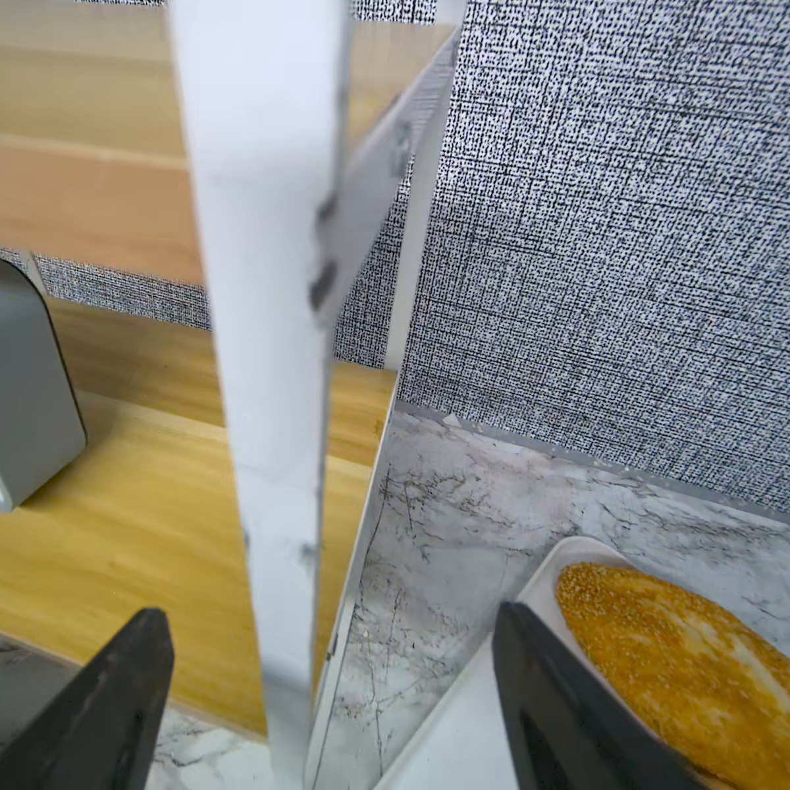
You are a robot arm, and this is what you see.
[request] Hooking the bread at [713, 689] and towing it leftward across the picture would take it which way, away from the centre or toward the centre?
[reply] toward the centre
[request] Of the two upright gridlines in a rule-of-thirds overlay, which one, left or right, is more distant from the bread at [713, 689]?
[reply] left
[request] Swinging the camera to the left, is the white post at [262, 56] lost from view earlier or later than the middle of the current shot?
[reply] later
[request] If someone wrongly assumed the white post at [262, 56] and the bread at [713, 689] were equally far from the camera, would they underestimate or overestimate how big the white post at [262, 56] is compared with the bread at [713, 689]?
[reply] overestimate
